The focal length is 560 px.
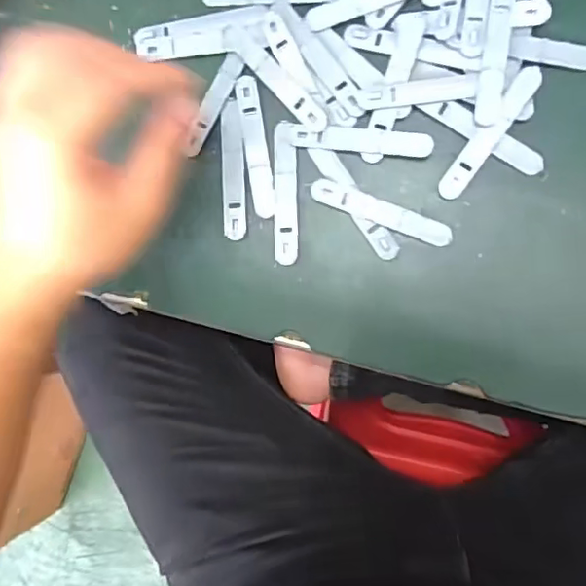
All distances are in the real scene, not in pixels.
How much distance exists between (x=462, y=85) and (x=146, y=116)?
0.646ft

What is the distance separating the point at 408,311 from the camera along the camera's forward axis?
370 mm

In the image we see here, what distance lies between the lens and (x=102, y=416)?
54.6cm

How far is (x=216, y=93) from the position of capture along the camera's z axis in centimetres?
38.2

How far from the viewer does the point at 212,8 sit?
0.386 m

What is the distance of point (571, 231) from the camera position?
1.149 feet

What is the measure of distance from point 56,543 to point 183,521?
88.8 centimetres

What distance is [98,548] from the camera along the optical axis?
3.962 ft

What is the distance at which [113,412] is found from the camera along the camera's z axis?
538 millimetres

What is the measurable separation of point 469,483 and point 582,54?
1.171 feet

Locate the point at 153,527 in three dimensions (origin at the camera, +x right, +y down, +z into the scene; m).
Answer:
(-0.129, 0.218, 0.536)

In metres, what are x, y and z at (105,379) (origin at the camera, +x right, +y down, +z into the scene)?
(-0.176, 0.081, 0.539)

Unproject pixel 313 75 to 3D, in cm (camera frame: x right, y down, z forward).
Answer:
(1.4, -14.4, 36.7)

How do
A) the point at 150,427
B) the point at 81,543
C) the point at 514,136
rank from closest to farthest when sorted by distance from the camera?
the point at 514,136, the point at 150,427, the point at 81,543

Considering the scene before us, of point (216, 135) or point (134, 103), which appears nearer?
point (134, 103)

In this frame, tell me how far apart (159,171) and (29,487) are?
939 millimetres

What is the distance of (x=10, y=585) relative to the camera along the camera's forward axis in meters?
1.235

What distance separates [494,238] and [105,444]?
0.408m

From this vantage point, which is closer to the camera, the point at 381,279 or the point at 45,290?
the point at 45,290

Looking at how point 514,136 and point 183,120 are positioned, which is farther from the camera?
point 514,136

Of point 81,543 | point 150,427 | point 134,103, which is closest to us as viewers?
point 134,103

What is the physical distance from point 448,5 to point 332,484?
0.375 metres

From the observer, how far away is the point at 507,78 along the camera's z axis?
34.5 cm
